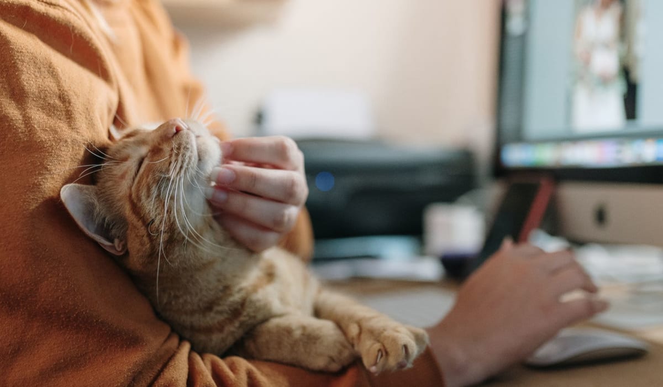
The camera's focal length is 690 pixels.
Operator: what is distance of the black printer to the camera
A rough figure will do.
Robot: 118 centimeters
Operator: How far does the camera sit from the white computer mouse? A rough figure will do.
Robot: 58 centimeters
